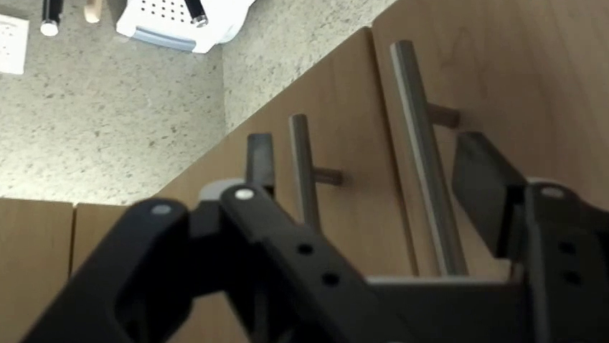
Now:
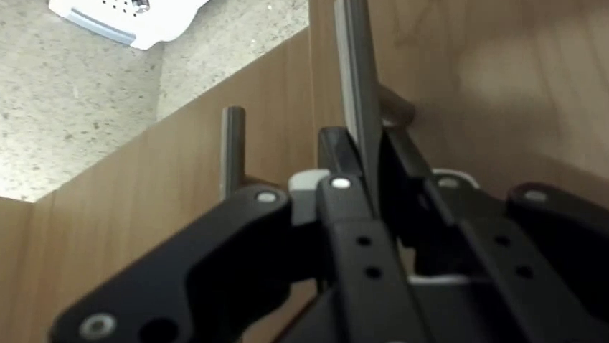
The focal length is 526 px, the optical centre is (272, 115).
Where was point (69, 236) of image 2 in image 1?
hidden
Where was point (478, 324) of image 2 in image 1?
on the gripper
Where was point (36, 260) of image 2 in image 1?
hidden
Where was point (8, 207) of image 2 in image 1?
[120, 213]
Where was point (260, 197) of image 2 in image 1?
on the gripper
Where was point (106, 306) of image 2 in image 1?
on the gripper
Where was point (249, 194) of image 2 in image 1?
on the gripper
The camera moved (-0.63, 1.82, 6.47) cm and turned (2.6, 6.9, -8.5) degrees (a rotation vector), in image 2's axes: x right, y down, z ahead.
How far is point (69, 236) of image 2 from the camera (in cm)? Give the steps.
Match in image 1: hidden, so can't triangulate
Estimated depth ≈ 44.2 cm
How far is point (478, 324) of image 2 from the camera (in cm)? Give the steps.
Match in image 1: it moves with the camera, so can't triangulate
Estimated depth ≈ 8.7 cm
